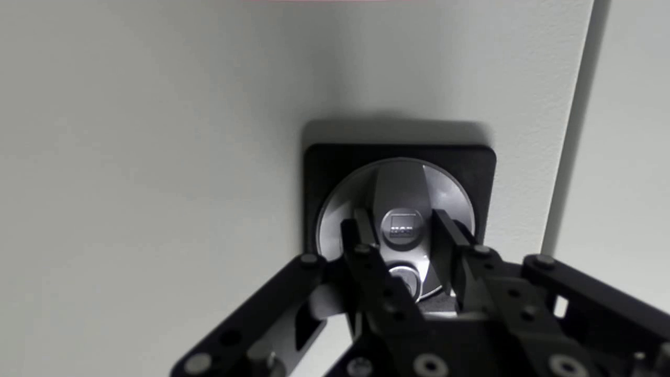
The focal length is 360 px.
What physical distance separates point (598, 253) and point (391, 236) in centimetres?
11.2

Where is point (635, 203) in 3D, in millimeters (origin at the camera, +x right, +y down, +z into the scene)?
(149, 8, 175)

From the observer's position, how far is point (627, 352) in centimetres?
9.2

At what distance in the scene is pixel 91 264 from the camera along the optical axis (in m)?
0.169

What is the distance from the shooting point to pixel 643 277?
0.614 feet

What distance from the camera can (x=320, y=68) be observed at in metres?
0.148

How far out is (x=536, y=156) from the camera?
0.164 m

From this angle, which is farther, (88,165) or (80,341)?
(80,341)

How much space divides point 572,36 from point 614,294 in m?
0.107

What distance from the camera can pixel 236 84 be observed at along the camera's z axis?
0.485 ft

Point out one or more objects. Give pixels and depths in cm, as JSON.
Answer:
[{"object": "silver cabinet handle", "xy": [402, 184], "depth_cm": 15.6}]

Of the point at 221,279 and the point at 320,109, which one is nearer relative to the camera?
the point at 320,109

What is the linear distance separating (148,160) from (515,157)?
0.164m

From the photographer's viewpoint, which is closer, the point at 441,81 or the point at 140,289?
the point at 441,81

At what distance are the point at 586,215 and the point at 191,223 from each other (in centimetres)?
18.9

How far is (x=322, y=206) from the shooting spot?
0.162 metres

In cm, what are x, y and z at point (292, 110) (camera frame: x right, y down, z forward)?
(-1.6, -3.3, 15.2)

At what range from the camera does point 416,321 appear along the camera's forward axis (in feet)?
0.277
